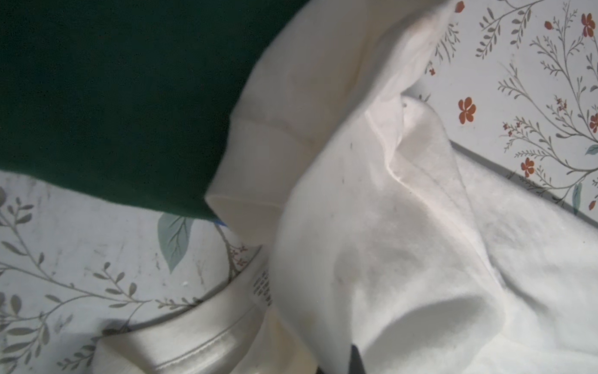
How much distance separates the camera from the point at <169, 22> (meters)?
0.096 meters

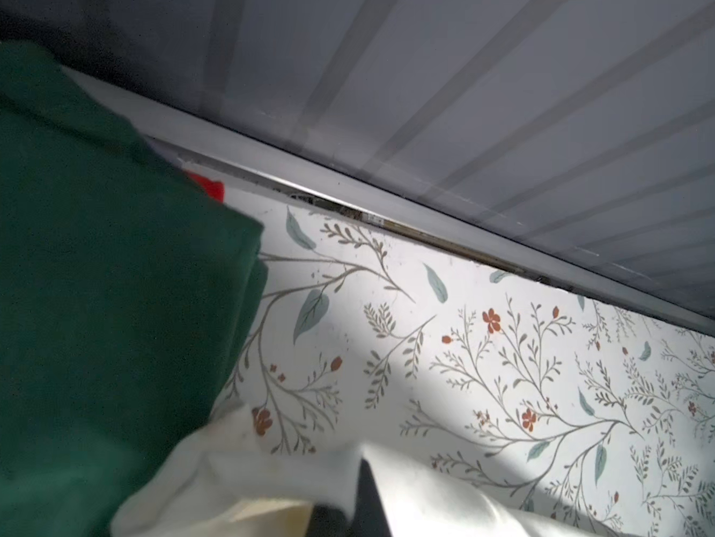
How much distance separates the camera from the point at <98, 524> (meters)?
0.112 meters

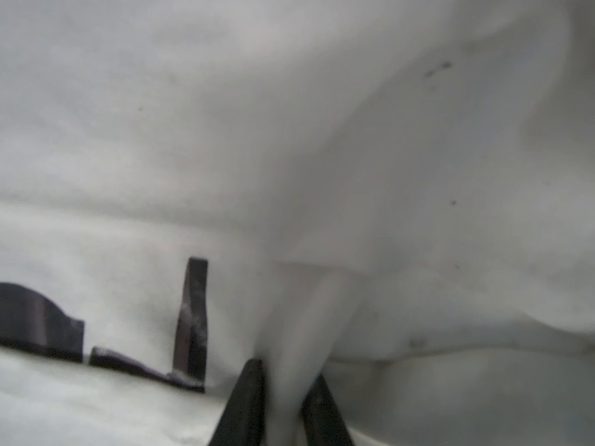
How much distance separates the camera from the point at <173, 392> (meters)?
0.099 meters

